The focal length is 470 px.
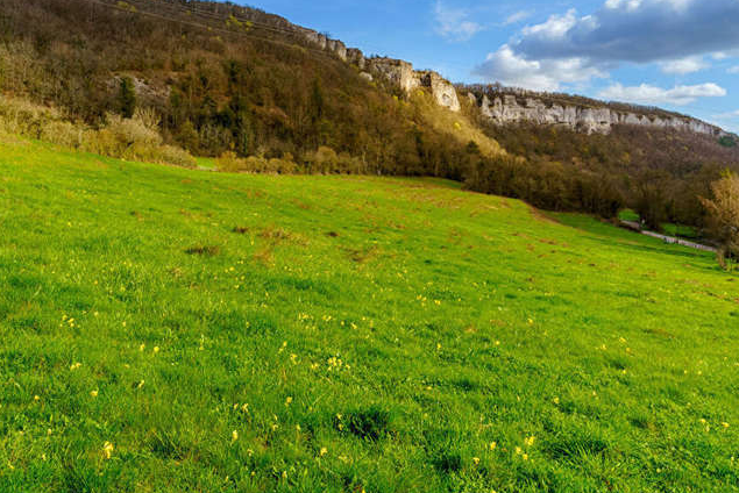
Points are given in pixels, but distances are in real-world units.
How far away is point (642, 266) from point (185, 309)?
1717 inches

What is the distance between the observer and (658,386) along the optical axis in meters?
11.6

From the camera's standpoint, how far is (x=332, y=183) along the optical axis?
72492 millimetres

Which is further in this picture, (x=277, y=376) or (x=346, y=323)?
(x=346, y=323)

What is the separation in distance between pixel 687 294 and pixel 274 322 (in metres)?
26.8

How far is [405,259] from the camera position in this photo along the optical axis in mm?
24580

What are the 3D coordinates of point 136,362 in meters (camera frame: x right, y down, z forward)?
(-3.92, 1.87, 7.57)

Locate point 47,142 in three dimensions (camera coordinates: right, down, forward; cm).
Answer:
(-3589, -1147, 4627)

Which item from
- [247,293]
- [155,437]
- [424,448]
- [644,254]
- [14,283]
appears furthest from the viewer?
[644,254]

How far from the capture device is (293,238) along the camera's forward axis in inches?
897

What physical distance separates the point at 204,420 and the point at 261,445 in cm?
90

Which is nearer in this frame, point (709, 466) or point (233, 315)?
point (709, 466)

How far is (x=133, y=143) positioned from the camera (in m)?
63.8

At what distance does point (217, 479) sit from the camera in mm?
5384

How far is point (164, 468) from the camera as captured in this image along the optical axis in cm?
535

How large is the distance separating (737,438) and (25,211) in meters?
19.7

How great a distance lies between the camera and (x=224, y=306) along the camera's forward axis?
427 inches

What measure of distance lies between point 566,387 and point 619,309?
1235 centimetres

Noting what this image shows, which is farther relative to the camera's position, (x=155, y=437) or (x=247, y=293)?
(x=247, y=293)

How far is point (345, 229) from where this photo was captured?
3384 centimetres

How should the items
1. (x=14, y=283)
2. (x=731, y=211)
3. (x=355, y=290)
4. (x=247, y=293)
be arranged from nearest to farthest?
(x=14, y=283), (x=247, y=293), (x=355, y=290), (x=731, y=211)

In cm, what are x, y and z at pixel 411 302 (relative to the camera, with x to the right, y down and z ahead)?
(102, 159, 1515)

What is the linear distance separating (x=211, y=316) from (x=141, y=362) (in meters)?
2.70
